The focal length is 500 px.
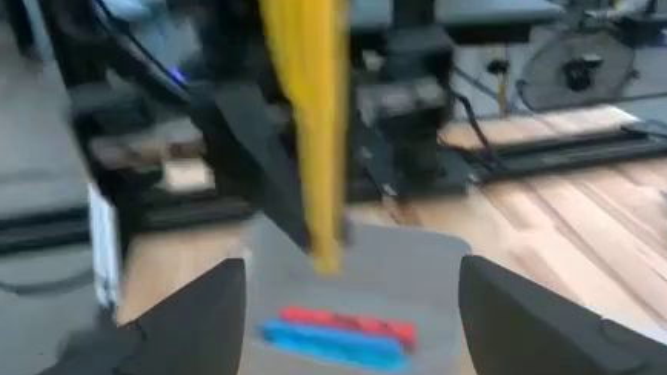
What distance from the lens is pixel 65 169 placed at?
255.9 centimetres

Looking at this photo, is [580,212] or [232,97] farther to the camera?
[580,212]

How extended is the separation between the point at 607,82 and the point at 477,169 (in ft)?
8.07

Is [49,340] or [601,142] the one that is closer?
[601,142]

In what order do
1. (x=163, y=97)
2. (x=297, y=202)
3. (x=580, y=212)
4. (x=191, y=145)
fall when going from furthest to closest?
(x=580, y=212)
(x=163, y=97)
(x=191, y=145)
(x=297, y=202)

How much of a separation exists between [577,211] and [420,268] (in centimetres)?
25.7

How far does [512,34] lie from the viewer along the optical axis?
0.91m

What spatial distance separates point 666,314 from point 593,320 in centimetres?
45.6

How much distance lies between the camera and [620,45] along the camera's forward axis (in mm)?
2691

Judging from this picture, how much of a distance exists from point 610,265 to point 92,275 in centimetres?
53.5

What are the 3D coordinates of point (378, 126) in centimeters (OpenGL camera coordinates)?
(2.3, 3.2, -26.3)

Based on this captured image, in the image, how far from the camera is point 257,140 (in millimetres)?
205

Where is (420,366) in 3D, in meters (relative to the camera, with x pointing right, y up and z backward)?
(0.056, -0.116, -0.325)

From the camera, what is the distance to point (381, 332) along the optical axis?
41.1 centimetres

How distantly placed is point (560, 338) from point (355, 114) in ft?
0.56

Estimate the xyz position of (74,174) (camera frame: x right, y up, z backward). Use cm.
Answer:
(-134.9, 6.8, -251.4)

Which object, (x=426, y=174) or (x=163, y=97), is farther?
(x=426, y=174)

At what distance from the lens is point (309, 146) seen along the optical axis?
5.60 inches

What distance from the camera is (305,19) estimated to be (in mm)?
119

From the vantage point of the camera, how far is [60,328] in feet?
5.27

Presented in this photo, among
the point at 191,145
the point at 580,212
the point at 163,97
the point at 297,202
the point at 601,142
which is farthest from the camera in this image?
the point at 601,142

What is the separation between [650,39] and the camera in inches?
164.98

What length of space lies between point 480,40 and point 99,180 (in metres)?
0.81
